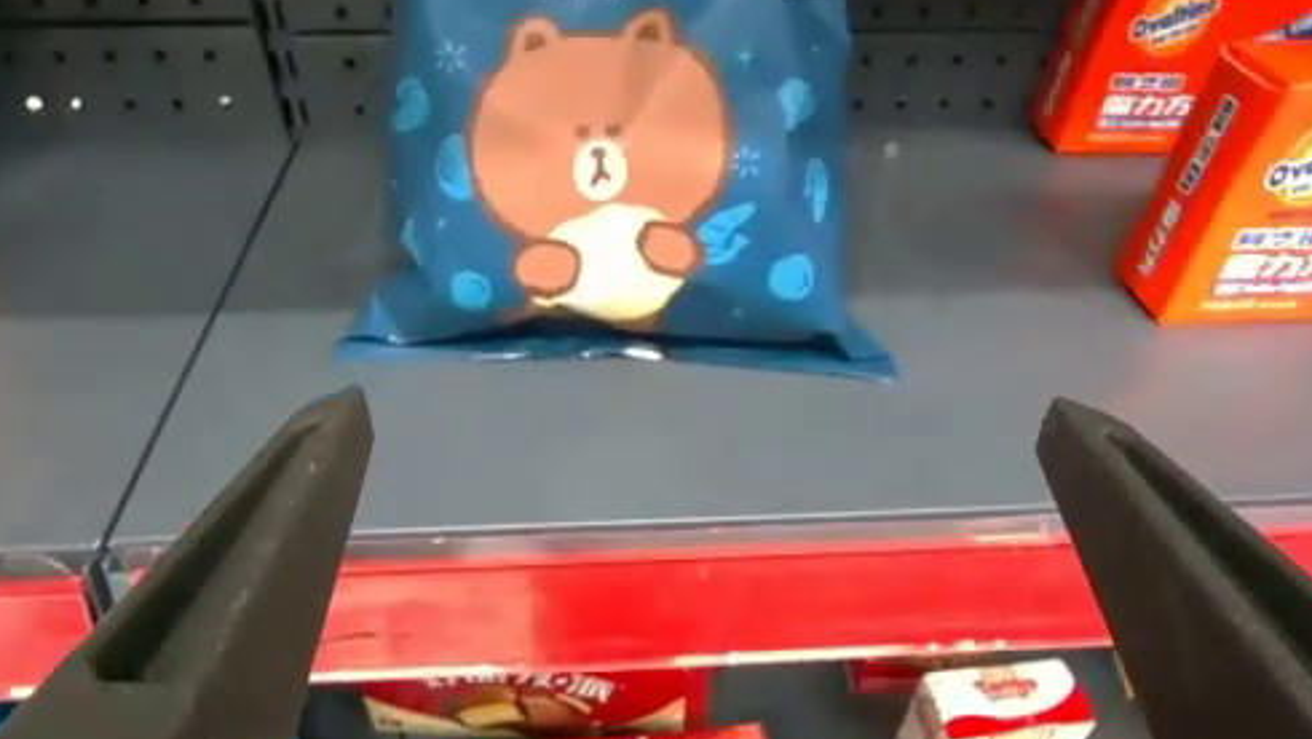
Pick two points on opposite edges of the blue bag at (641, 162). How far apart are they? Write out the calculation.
Actual size ≈ 14.9 cm
Opposite edges: (392, 152), (841, 170)
Size in the image = √((841 - 392)² + (170 - 152)²) = 449 px
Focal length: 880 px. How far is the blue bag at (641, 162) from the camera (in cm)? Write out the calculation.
Distance = focal length · actual size / size in the image = 880 · 14.9 / 449 = 29.2 cm
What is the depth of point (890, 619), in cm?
27.0
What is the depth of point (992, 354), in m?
0.32
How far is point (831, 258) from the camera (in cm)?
29.7
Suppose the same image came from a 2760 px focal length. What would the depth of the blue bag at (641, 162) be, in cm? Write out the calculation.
Distance = focal length · actual size / size in the image = 2760 · 14.9 / 449 = 91.6 cm
